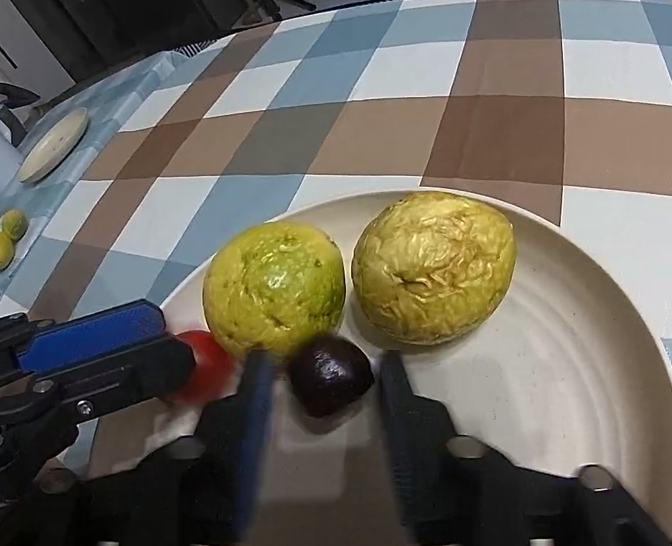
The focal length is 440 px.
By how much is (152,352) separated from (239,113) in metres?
0.232

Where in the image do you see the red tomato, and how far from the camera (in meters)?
[205, 368], 0.154 meters

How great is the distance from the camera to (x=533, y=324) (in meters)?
0.140

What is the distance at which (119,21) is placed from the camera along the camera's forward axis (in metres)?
1.880

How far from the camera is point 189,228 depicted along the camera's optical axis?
0.255 metres

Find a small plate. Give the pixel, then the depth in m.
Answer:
[52, 136], 0.769 m

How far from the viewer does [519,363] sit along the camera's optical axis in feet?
0.447

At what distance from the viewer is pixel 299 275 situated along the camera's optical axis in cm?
14.1

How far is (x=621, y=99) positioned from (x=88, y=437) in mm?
329

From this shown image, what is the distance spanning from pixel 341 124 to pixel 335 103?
2.5 centimetres

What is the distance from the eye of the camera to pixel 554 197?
17.1 centimetres

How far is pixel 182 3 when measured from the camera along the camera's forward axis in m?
1.680

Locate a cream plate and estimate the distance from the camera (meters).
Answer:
(589, 407), 0.117 meters

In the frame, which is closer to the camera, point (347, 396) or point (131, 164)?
point (347, 396)

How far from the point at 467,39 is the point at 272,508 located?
29.3 cm

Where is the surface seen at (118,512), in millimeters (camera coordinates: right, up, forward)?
(-38, -44, 64)

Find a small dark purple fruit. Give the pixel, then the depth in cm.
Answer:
(330,375), 12.8 cm

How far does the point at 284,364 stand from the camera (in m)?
0.147

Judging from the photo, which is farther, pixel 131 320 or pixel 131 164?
pixel 131 164

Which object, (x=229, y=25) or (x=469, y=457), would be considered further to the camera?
(x=229, y=25)

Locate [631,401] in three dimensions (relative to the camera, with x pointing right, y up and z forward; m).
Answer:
(0.087, -0.039, 0.105)
